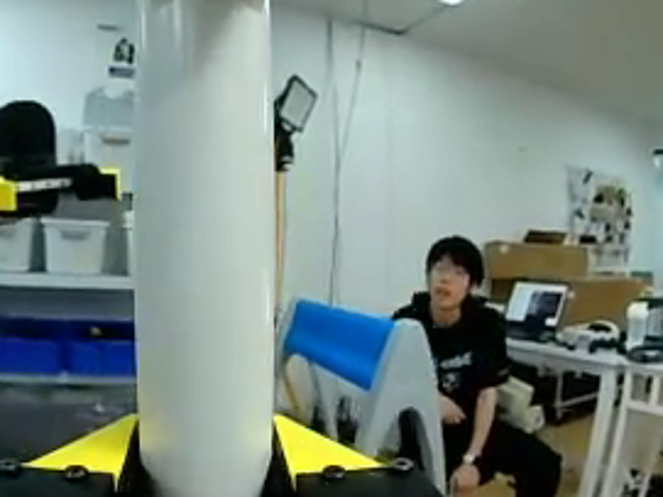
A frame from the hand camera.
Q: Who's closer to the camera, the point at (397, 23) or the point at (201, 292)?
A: The point at (201, 292)
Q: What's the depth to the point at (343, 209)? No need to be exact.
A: About 10 feet
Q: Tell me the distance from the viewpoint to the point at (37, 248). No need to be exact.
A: About 7 feet
